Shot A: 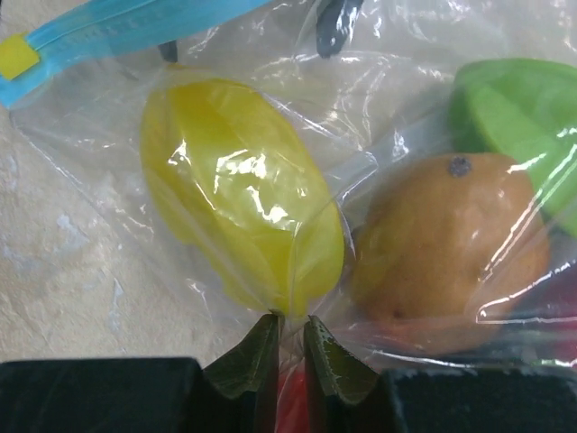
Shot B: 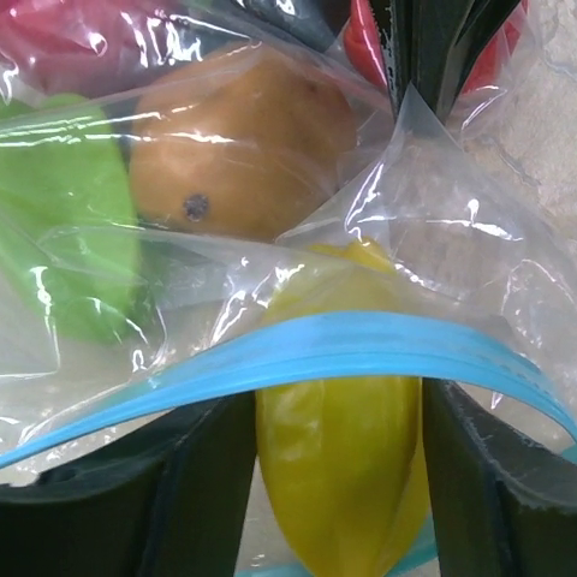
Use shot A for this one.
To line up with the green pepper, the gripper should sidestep right.
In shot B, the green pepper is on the left.
